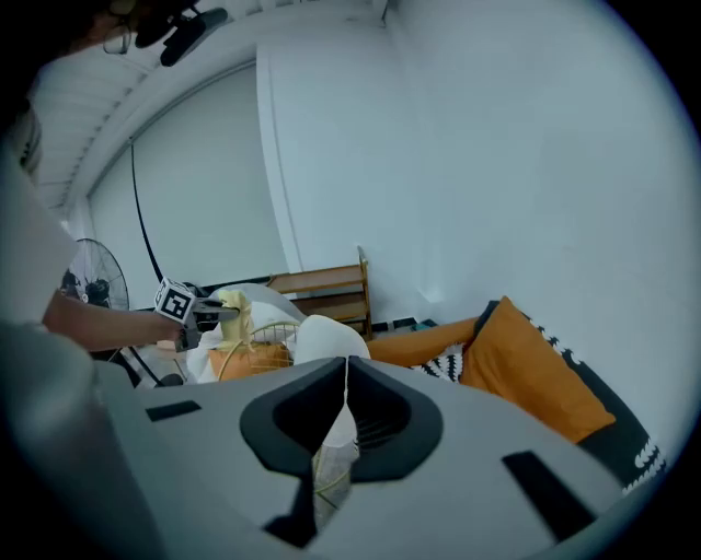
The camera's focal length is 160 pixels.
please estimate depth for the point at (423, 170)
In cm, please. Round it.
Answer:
~100 centimetres
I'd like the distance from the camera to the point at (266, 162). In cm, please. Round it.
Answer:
~93 centimetres
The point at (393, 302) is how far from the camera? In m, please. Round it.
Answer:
~1.39 metres
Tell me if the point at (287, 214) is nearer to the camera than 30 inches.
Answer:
no
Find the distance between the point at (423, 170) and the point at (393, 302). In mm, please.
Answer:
~1068 millimetres
